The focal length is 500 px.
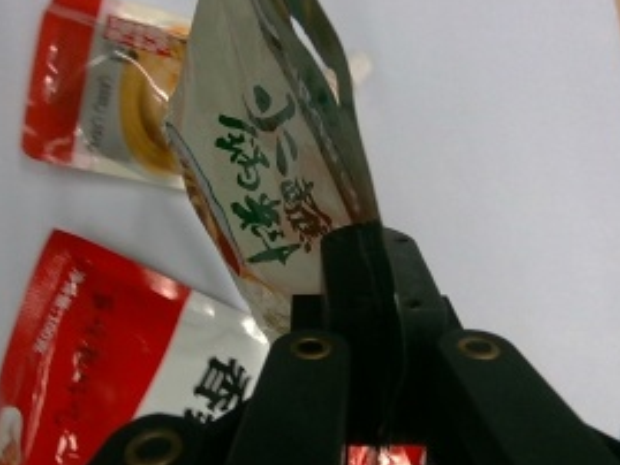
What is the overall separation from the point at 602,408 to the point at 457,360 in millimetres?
337

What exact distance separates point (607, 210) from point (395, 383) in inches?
13.95

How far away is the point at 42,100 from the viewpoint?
0.22 metres

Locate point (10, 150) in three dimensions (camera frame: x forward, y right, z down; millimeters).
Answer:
(229, -136, -37)

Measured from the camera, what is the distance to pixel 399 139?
30.6 centimetres

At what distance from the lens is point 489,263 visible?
1.038 ft

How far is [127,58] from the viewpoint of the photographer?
23.2cm

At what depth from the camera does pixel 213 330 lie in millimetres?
245

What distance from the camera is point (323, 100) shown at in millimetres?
99

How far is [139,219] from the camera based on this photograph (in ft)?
0.80

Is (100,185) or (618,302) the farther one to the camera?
(618,302)

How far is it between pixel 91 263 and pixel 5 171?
0.191 feet

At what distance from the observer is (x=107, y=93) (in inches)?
9.04

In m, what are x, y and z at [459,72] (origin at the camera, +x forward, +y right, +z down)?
(0.331, 0.100, -0.107)

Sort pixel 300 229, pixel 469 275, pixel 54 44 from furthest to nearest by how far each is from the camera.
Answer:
pixel 469 275
pixel 54 44
pixel 300 229

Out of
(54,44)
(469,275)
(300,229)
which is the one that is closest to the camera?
(300,229)

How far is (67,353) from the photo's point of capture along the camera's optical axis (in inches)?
8.19

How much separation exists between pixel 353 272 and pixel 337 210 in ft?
0.08

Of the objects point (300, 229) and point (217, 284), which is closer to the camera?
point (300, 229)

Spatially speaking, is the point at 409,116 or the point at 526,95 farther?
the point at 526,95

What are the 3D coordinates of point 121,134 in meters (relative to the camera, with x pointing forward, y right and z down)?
(0.234, -0.087, -0.046)

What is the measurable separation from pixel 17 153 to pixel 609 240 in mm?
376

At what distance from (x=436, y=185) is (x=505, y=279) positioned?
0.08m
